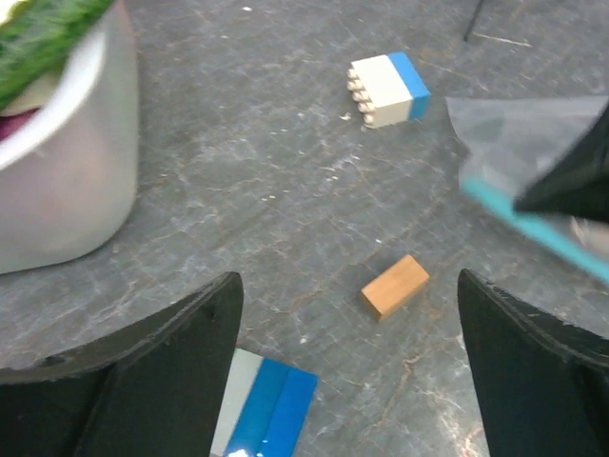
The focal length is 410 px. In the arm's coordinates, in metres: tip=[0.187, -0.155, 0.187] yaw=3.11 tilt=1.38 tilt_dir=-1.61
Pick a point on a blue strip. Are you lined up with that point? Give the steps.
Blue strip: at (286, 423)
Spot straight below the gripper: (335, 369)
Gap right in the image ≈ -0.031 m
Gap up in the image ≈ -0.038 m
Image right, in the arm's axes = (cos(yaw), sin(yaw)) = (cos(3.11), sin(3.11)) = (-1.000, 0.032)
Image up, in the arm's axes = (-sin(yaw), cos(yaw)) = (-0.032, -1.000)
Move = gap right × image right + gap up × image up = -0.031 × (-1.000, 0.032) + (-0.038) × (-0.032, -1.000) = (0.032, 0.037) m
Goal = tip + move = (0.187, -0.155) + (0.032, 0.037) = (0.219, -0.118) m
Length of the move = √(0.032² + 0.037²) = 0.049 m
Lined up (within 0.02 m)? 0.049 ≥ 0.02, so no
